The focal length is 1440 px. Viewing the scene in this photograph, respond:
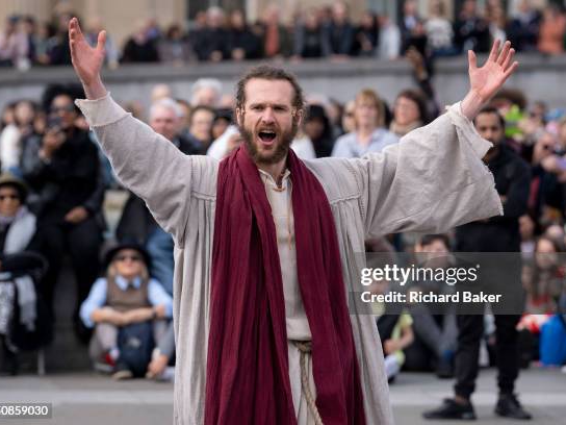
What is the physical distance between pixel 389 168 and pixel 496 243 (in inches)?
140

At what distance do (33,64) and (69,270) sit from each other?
11285mm

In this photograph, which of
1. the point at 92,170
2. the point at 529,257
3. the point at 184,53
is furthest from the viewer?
the point at 184,53

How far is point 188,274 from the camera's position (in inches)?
217

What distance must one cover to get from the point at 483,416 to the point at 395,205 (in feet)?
13.0

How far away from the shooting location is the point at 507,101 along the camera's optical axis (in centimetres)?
1299

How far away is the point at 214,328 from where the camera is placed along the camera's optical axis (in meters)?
5.39

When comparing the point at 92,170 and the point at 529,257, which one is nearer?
the point at 529,257

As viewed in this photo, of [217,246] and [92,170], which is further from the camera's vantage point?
[92,170]

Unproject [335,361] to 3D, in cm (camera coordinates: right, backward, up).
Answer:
(20, -537, -56)

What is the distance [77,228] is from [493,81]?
255 inches

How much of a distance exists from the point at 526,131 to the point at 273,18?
8.75 meters

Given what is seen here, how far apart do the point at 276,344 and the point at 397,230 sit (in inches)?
31.2

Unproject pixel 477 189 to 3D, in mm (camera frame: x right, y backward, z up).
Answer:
(775, -5734, 94)

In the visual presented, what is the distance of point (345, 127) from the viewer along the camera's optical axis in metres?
12.8

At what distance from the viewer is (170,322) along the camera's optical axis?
1099cm

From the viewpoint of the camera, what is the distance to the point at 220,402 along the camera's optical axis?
17.5 ft

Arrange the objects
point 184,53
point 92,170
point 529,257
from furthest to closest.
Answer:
point 184,53, point 92,170, point 529,257

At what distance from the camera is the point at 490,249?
30.0 ft

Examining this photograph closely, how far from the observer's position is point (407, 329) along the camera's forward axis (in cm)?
1104

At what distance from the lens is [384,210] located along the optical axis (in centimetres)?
582

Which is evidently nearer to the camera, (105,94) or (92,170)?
(105,94)

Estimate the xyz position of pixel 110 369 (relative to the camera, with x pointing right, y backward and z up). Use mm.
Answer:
(-1314, -10961, -1194)
